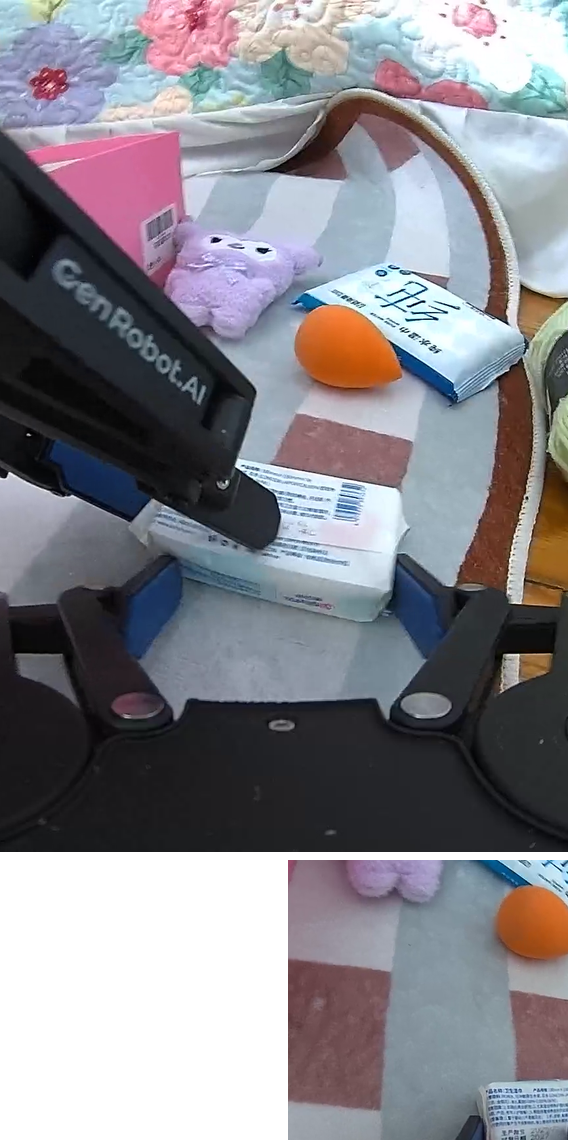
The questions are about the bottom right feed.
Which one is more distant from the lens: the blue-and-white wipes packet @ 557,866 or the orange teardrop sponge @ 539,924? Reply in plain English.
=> From the camera's viewpoint, the farther of the blue-and-white wipes packet @ 557,866 and the orange teardrop sponge @ 539,924 is the blue-and-white wipes packet.
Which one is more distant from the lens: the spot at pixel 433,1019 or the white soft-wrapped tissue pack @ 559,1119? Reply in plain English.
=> From the camera's viewpoint, the farther of the spot at pixel 433,1019 and the white soft-wrapped tissue pack @ 559,1119 is the spot at pixel 433,1019.
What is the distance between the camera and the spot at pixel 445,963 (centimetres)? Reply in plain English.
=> The spot at pixel 445,963 is at a depth of 20.4 centimetres.
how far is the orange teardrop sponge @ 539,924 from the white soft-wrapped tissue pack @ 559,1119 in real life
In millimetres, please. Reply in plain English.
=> From the white soft-wrapped tissue pack @ 559,1119 to the orange teardrop sponge @ 539,924 it is 104 millimetres.
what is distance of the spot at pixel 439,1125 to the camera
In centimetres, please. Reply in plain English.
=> The spot at pixel 439,1125 has a depth from the camera of 16.3 centimetres.
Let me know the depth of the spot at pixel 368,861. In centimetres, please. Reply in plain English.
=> The spot at pixel 368,861 lies at roughly 19.2 centimetres from the camera.
